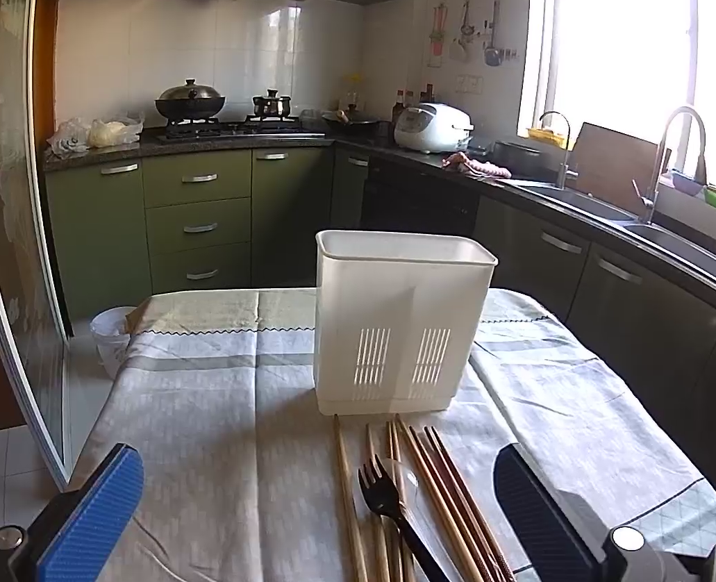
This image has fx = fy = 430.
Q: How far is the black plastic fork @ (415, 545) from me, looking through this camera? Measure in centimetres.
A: Approximately 25.4cm.
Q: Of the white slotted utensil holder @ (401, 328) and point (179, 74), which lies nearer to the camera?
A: Closer: the white slotted utensil holder @ (401, 328)
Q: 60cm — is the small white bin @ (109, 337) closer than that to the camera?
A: no
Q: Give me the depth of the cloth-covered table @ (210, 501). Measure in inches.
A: About 10.8in from the camera.
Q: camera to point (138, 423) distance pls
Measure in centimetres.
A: The depth is 33.3cm.
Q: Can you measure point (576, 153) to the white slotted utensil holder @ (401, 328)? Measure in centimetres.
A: It comes to 147.1cm.
